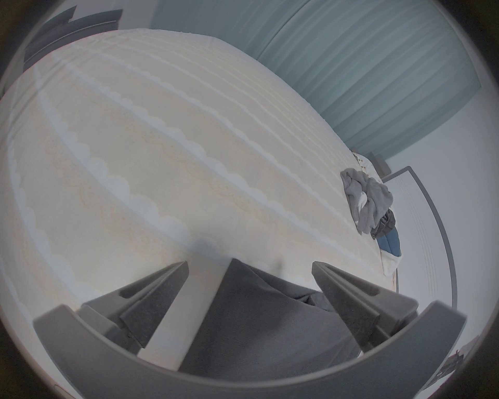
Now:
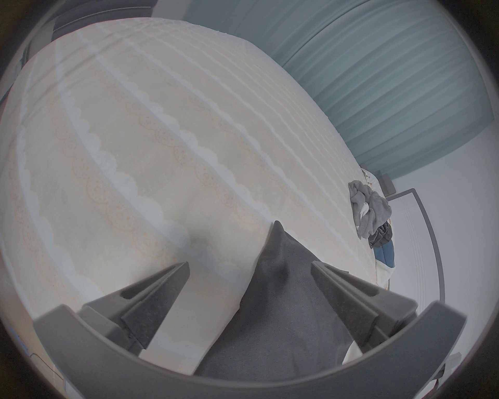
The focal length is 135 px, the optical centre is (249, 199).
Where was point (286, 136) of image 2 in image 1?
[250, 129]
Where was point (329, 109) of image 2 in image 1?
[311, 96]
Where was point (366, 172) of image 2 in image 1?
[358, 156]
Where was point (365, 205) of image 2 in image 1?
[362, 195]
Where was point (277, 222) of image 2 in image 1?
[230, 257]
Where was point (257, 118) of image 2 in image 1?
[207, 114]
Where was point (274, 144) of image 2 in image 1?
[229, 143]
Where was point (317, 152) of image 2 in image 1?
[298, 142]
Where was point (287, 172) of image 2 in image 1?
[250, 178]
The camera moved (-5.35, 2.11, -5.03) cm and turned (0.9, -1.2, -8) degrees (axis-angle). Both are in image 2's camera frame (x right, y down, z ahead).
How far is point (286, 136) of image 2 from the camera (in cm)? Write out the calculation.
Same point in image 1: (250, 129)
Lens distortion: too large to triangulate
Depth: about 25.6 cm
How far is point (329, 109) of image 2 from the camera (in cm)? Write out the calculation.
Same point in image 1: (311, 96)
Lens distortion: too large to triangulate
Depth: about 102.7 cm
